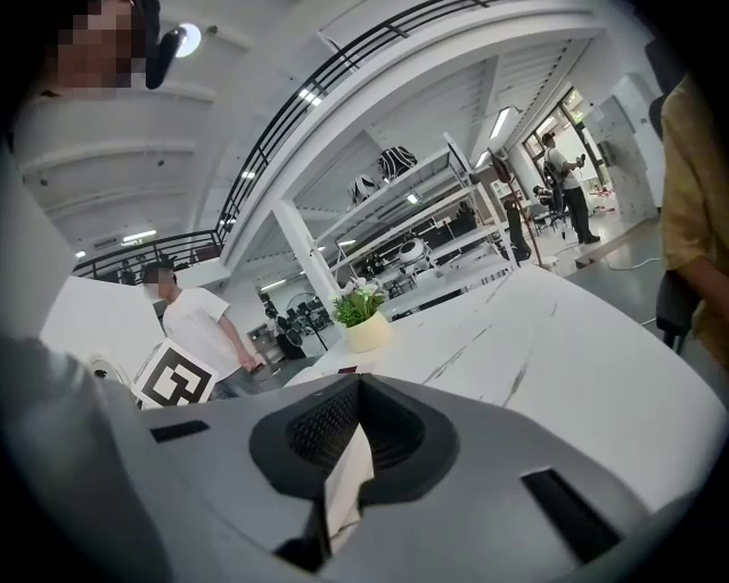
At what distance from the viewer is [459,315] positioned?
347 mm

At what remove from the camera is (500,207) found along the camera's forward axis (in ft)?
14.115

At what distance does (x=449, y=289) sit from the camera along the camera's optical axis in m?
1.708

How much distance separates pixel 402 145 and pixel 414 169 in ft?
5.084

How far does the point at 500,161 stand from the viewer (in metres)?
1.110

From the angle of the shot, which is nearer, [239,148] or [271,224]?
[271,224]

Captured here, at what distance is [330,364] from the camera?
1.563 feet

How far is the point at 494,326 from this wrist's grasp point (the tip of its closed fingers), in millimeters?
266

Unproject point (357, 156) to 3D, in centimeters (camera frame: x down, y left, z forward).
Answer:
(-210.6, 10.6, 232.6)

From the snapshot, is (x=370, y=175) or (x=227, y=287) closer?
(x=370, y=175)

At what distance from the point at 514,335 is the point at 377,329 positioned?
306mm

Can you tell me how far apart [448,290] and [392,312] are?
74.5 cm

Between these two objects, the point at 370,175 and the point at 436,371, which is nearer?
the point at 436,371

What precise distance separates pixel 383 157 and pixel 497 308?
181.7cm

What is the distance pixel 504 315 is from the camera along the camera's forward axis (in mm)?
250

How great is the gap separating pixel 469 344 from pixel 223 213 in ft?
15.341

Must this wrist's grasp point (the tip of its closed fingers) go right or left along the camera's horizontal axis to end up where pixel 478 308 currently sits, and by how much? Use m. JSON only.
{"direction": "right", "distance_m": 0.254}

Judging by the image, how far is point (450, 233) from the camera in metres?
2.153

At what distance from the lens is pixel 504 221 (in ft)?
14.515

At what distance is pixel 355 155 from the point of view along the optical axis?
2.282 meters

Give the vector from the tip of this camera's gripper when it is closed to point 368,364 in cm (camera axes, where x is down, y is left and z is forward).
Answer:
(12.0, -1.8, 26.5)

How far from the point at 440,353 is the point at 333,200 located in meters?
3.798

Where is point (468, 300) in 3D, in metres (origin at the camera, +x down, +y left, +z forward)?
(0.027, -0.260, 0.387)

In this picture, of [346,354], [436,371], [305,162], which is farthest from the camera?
[305,162]

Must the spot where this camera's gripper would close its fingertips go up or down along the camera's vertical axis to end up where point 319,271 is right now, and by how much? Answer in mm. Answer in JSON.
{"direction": "up", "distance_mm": 280}

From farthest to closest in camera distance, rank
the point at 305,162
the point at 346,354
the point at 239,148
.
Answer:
the point at 239,148 → the point at 305,162 → the point at 346,354

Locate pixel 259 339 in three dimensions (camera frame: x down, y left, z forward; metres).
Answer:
(1.436, 2.947, 4.296)
